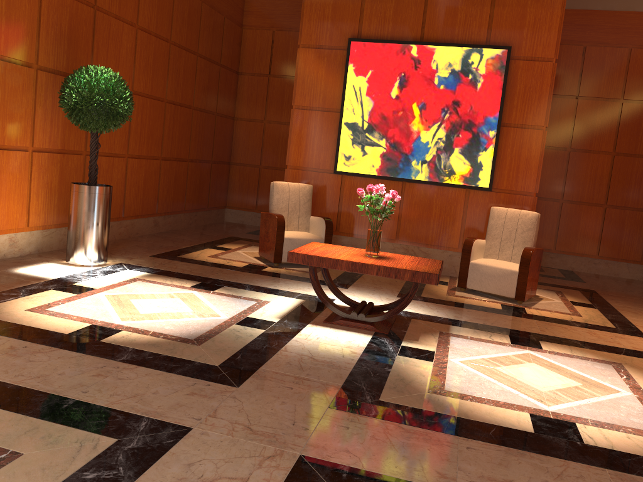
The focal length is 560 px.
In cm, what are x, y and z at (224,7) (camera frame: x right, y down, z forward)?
(-159, -345, 909)

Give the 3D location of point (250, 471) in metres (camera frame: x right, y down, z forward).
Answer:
(-0.28, 1.00, 2.21)

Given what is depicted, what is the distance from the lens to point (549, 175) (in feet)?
28.5

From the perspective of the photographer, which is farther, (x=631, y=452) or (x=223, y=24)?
(x=223, y=24)

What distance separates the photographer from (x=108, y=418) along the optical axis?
98.6 inches

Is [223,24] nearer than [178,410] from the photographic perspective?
No

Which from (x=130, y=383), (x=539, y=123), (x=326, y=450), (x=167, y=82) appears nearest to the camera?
(x=326, y=450)

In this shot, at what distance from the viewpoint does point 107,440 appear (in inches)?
91.4

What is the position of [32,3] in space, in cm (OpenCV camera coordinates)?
(-273, -203, 525)

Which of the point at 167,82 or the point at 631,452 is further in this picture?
the point at 167,82

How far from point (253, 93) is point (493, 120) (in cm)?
466

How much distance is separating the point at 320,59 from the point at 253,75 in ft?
9.42

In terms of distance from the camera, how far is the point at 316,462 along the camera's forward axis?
233cm

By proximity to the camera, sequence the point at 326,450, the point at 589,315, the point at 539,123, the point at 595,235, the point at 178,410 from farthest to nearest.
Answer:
the point at 595,235 → the point at 539,123 → the point at 589,315 → the point at 178,410 → the point at 326,450

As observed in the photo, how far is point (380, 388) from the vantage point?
3184 mm

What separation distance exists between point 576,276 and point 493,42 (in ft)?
12.2

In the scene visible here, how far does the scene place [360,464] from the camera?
2.34m

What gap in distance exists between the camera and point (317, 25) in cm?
726

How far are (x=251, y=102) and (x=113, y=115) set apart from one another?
4659mm

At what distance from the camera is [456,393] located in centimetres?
324

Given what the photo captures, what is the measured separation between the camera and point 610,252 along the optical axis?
28.1 ft

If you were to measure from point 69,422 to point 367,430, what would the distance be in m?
1.35

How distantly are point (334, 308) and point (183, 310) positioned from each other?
118cm
